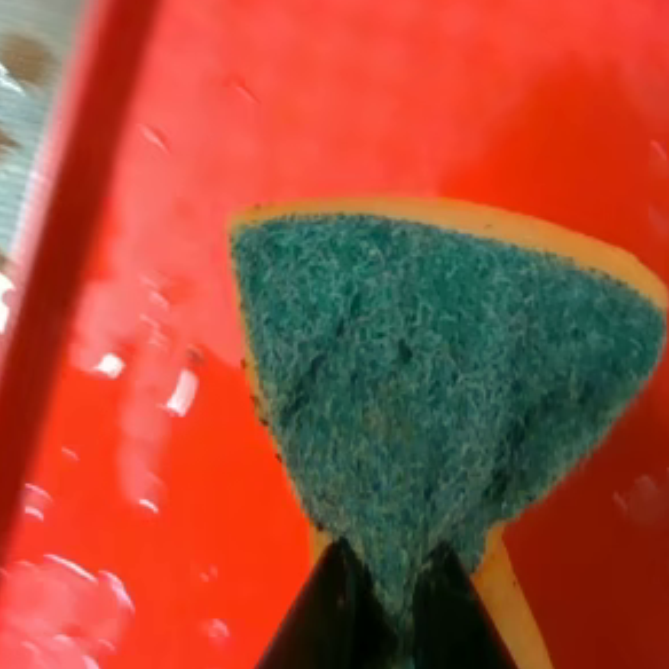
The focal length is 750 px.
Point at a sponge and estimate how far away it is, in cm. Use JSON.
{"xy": [454, 328], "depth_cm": 8.8}
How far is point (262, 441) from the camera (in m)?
0.204
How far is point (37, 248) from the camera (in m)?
0.192
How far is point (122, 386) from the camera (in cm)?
20.1
